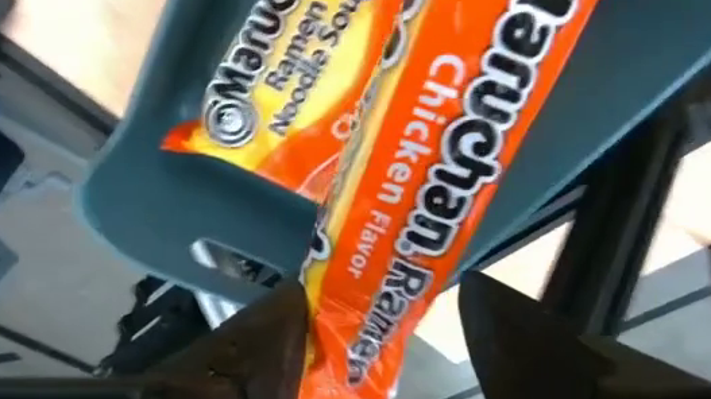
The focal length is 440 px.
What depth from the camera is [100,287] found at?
130.5cm

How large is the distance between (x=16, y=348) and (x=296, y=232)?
5.894 ft

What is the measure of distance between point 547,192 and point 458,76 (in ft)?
0.322

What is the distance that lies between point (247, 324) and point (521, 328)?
4.7 cm

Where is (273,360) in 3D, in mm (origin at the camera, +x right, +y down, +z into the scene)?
(-14, 27, 71)

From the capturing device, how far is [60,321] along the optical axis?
1.403 m

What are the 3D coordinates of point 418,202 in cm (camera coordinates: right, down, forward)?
(1.2, 0.1, 8.4)

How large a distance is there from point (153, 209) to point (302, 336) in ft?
0.393

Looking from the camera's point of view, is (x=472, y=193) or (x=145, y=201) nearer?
(x=472, y=193)

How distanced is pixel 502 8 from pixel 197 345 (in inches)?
2.83

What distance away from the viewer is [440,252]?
0.289 ft

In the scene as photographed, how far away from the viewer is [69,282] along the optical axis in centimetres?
128.9

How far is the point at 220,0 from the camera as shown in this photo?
176 mm

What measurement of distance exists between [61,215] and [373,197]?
1.296m

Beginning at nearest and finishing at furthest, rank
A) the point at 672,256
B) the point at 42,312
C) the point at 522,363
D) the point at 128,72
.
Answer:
the point at 522,363 → the point at 128,72 → the point at 672,256 → the point at 42,312

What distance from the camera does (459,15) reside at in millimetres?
72

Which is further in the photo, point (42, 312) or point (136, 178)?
point (42, 312)

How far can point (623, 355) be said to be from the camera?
0.212 ft

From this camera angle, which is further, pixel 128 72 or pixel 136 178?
pixel 128 72

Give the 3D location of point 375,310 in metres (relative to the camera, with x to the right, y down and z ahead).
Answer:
(0.004, 0.024, 0.093)

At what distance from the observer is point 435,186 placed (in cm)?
8.3

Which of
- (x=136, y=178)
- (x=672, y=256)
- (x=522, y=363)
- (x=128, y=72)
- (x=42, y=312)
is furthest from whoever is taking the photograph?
(x=42, y=312)

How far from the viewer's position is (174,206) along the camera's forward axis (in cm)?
19.0
